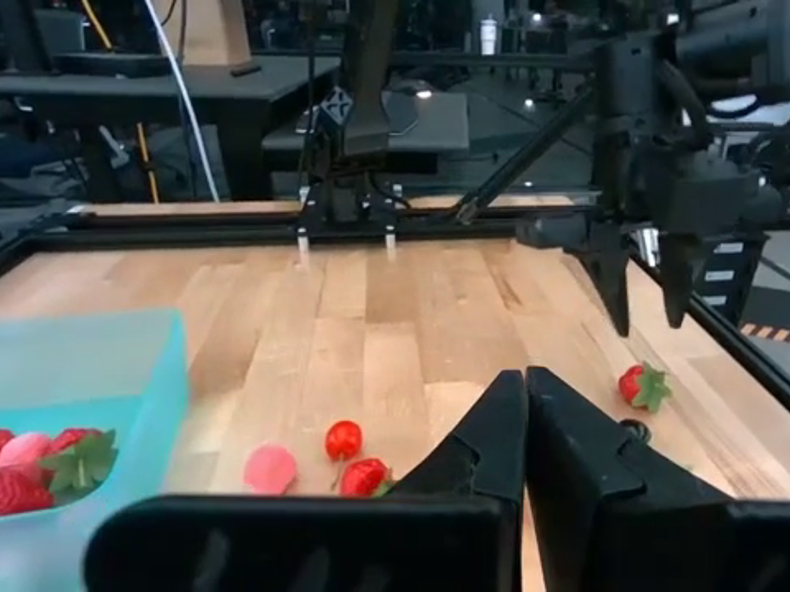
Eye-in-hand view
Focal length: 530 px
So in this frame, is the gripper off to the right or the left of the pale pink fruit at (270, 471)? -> right
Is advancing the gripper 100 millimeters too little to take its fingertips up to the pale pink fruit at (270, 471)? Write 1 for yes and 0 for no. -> 1
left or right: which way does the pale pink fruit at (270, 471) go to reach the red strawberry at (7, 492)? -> left
